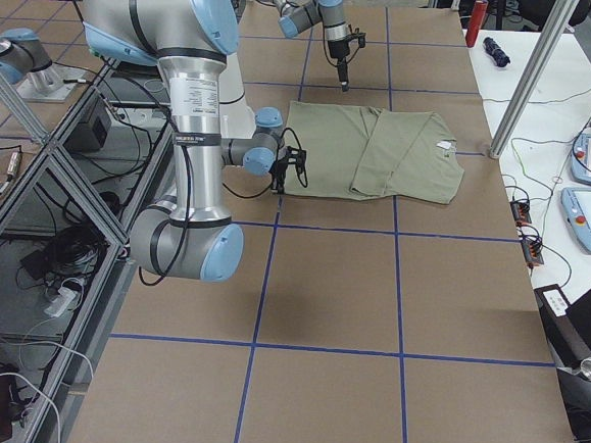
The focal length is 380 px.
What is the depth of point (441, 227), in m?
1.251
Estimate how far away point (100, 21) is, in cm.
62.8
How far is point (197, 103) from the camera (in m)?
0.654
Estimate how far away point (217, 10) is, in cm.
61.5
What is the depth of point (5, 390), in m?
1.603
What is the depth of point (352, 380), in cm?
96.9
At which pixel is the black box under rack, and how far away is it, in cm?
(91, 133), 240.7 cm
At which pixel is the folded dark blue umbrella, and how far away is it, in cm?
(501, 59), 196.7 cm
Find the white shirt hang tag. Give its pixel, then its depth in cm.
(443, 144), 147.3 cm
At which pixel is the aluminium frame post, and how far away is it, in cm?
(559, 17), 101.6 cm
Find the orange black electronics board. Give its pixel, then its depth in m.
(532, 245), 1.284 m
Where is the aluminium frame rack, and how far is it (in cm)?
(78, 134), 239.1 cm
